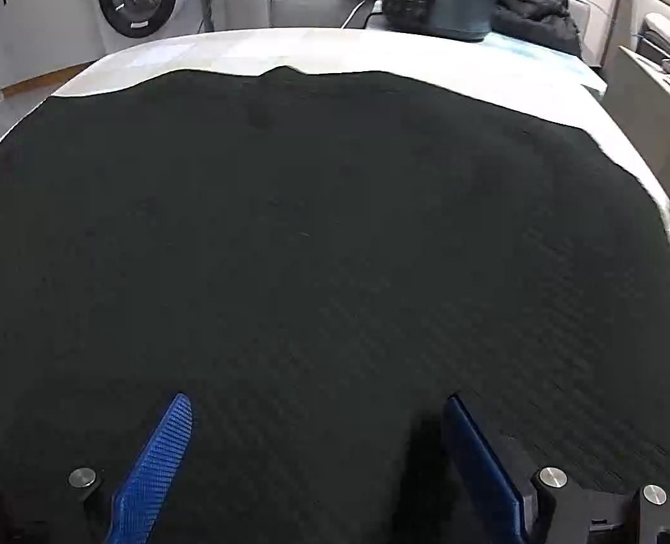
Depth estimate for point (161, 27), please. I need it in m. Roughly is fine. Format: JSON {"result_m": 1.64}
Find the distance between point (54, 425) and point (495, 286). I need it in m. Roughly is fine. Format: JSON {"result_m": 0.20}
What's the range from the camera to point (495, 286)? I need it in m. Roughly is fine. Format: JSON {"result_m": 0.16}
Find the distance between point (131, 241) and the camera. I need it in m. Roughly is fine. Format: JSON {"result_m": 0.19}
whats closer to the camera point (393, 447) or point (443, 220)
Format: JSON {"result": "point (393, 447)"}
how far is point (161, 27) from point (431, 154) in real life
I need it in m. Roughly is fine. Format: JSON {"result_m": 2.10}
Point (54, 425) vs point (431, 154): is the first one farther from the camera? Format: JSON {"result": false}
